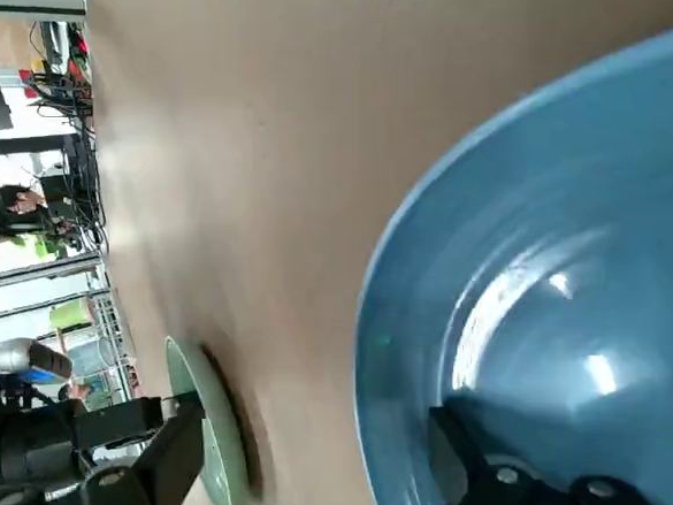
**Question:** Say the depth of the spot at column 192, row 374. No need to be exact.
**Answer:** roughly 41 centimetres

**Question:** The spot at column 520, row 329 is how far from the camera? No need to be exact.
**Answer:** roughly 11 centimetres

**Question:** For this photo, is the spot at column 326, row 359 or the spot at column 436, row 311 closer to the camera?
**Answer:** the spot at column 436, row 311

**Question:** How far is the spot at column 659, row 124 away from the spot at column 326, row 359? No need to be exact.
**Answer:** roughly 17 centimetres

